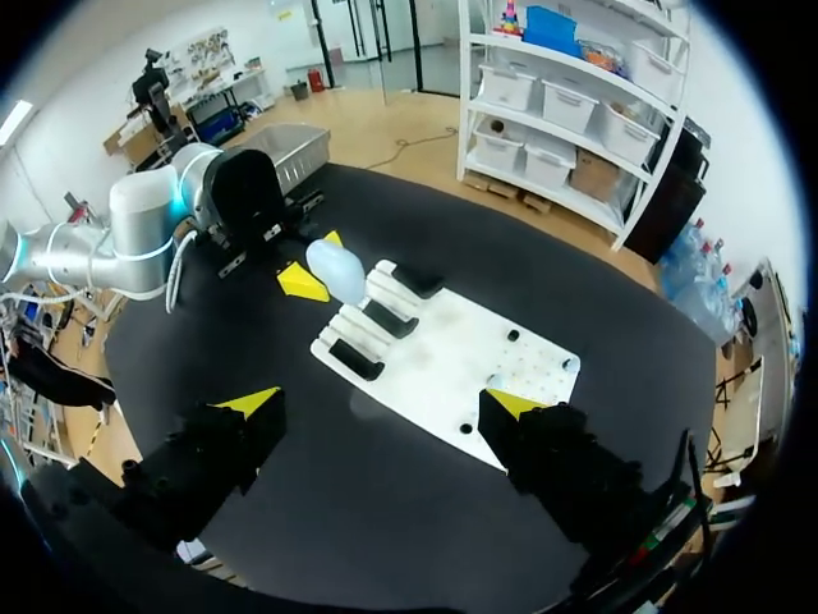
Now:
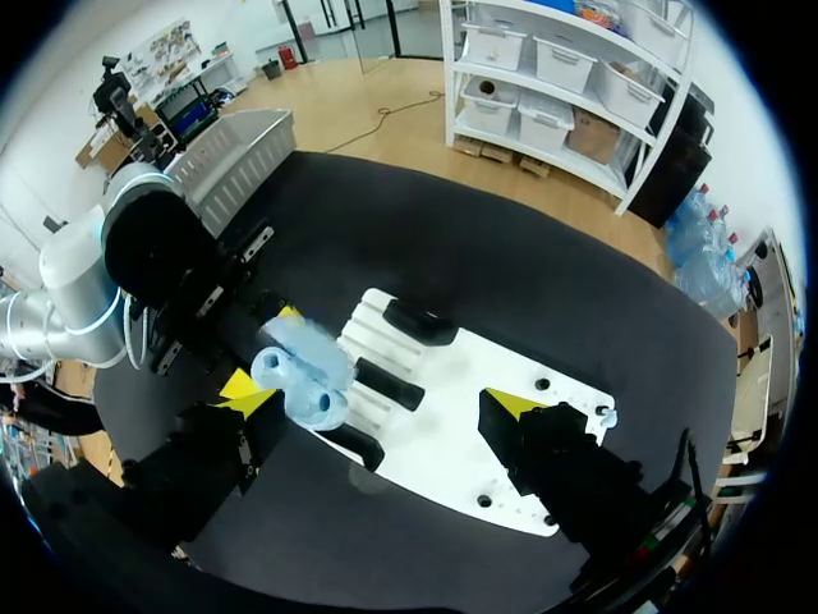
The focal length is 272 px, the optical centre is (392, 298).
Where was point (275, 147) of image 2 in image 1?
[313, 156]
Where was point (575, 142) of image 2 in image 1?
[576, 181]
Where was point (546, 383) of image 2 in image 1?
[516, 334]
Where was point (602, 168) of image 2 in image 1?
[601, 206]
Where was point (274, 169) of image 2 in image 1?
[310, 174]
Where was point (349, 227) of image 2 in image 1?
[370, 219]
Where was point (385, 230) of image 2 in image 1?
[398, 223]
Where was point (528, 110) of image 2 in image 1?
[534, 149]
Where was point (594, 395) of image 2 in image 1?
[562, 354]
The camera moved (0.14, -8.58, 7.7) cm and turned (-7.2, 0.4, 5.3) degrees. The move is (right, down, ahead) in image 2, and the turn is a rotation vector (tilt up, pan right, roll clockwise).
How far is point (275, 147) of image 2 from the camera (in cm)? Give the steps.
Match in image 1: (313, 156)
Lens distortion: too large to triangulate
Depth by eye ≈ 37.6 cm
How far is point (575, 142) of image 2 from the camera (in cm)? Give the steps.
Match in image 1: (576, 181)
Lens distortion: too large to triangulate
Depth by eye ≈ 107.3 cm
